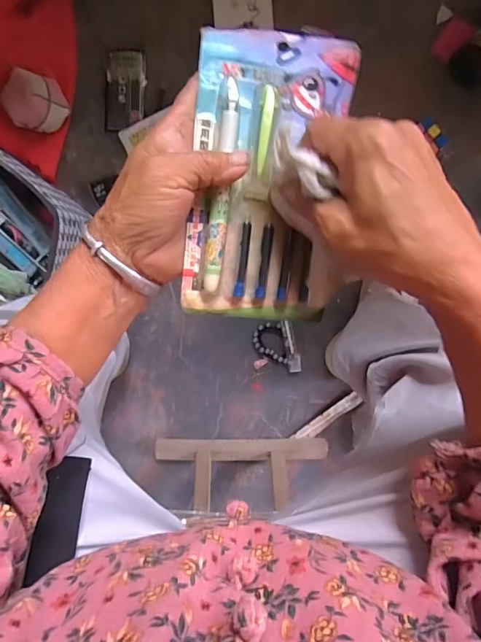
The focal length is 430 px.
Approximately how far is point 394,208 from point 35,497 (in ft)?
0.803

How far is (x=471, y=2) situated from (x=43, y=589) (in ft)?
3.003

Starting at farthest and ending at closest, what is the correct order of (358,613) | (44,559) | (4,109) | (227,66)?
(4,109)
(44,559)
(227,66)
(358,613)

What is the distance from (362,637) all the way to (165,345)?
57.0cm

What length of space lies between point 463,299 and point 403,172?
0.213 feet

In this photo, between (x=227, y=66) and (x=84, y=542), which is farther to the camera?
(x=84, y=542)

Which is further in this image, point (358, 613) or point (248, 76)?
point (248, 76)

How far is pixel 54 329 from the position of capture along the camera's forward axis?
23.8 centimetres

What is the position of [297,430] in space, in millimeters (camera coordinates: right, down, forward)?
(99, 189, 737)

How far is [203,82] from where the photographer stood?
0.251 meters

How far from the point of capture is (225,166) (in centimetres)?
23.7

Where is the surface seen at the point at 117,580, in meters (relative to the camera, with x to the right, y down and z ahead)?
(-0.062, 0.130, 0.214)

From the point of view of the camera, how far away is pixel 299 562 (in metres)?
0.239

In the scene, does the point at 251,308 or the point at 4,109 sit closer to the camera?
the point at 251,308

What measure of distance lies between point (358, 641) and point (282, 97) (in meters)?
0.287

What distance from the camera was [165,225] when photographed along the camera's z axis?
0.235 m

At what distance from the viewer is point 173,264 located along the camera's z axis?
0.832 feet

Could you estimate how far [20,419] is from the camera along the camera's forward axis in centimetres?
23.0

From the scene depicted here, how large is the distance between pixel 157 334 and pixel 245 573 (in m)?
0.524

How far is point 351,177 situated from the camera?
206 millimetres

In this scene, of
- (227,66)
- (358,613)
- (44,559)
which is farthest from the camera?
(44,559)

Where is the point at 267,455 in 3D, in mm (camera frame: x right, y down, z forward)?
(44, 223, 705)

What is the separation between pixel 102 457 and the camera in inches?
12.82
